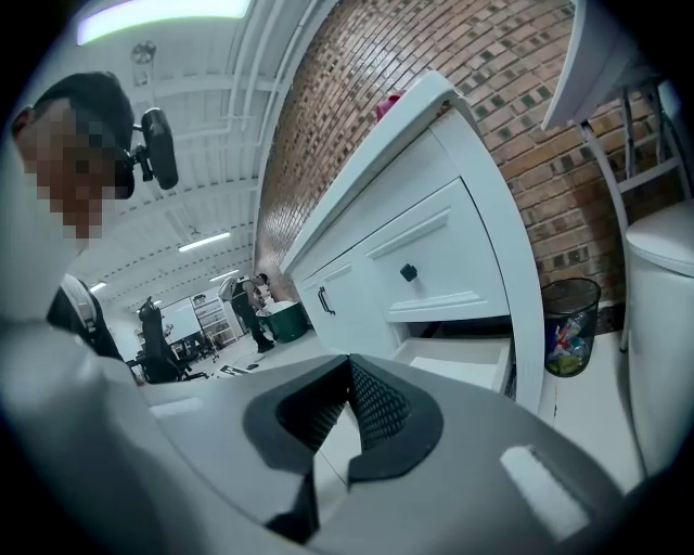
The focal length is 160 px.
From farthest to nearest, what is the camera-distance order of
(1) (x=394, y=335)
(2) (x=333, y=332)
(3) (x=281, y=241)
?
(3) (x=281, y=241)
(2) (x=333, y=332)
(1) (x=394, y=335)

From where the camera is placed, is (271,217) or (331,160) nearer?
(331,160)

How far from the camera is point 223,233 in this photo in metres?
3.453

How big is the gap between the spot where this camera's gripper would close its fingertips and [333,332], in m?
0.680

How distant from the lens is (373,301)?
1.455 feet

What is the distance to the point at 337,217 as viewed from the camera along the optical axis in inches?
17.15

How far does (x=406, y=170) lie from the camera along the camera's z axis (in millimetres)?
248

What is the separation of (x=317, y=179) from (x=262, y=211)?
2.073m

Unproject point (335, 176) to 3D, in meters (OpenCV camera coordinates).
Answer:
(-0.092, -0.694, 1.039)

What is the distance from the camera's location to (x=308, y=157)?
3.919ft

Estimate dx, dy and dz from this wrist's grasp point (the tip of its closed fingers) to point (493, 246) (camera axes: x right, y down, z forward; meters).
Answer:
(0.211, -0.094, 0.078)

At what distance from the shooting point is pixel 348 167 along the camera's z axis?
29.5 centimetres

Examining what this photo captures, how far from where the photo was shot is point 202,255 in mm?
3787

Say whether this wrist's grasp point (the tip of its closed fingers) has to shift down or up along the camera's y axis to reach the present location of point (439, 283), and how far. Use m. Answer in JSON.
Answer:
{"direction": "up", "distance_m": 0.038}

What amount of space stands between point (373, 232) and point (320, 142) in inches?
45.20

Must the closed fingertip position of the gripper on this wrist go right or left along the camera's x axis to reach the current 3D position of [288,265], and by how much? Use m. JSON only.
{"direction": "left", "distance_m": 0.289}

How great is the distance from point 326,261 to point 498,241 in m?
0.481

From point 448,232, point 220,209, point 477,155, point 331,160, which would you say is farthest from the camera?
point 220,209

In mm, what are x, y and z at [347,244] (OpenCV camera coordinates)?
(-3, -85, 444)

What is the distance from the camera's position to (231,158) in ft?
6.274

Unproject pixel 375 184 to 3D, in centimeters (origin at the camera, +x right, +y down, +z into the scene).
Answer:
(5.5, -18.5, 30.8)

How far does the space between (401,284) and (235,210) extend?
4050mm

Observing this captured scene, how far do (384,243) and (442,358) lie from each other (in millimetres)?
316

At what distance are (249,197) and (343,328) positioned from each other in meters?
3.536

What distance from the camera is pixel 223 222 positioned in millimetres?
3243

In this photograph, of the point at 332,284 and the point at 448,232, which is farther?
the point at 332,284

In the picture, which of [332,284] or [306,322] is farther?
[306,322]
